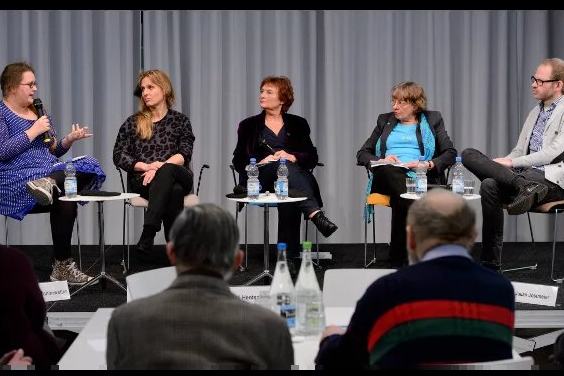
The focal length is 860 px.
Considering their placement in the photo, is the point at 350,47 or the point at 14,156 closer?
the point at 14,156

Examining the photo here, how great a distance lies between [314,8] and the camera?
6.60 metres

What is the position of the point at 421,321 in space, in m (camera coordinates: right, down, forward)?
(0.32, 0.31, 1.97)

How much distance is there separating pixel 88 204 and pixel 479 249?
3.16 m

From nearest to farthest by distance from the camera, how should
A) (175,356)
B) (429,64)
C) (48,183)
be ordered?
(175,356) → (48,183) → (429,64)

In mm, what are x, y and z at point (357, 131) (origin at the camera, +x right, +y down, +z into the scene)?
(627, -469, 7153)

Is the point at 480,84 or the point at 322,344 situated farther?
the point at 480,84

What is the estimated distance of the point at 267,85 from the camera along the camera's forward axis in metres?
5.98

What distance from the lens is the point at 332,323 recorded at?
2.60 m

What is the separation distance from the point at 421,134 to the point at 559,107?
0.95m

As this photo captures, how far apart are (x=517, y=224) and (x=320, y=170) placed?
172 centimetres

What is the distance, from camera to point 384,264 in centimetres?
594

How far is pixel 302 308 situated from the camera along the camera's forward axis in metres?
2.55

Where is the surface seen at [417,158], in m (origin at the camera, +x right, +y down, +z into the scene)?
(0.94, -0.20, 5.95)

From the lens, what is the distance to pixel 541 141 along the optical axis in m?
5.58

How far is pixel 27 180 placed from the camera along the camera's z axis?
5.30m

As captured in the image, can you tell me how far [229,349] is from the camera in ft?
6.10

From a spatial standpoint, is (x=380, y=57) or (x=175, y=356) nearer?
(x=175, y=356)

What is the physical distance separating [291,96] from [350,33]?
1280 millimetres

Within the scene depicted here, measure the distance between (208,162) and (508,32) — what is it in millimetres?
2700

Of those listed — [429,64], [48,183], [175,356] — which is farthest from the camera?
[429,64]

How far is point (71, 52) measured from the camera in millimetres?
7008

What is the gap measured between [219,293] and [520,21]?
5.79 meters
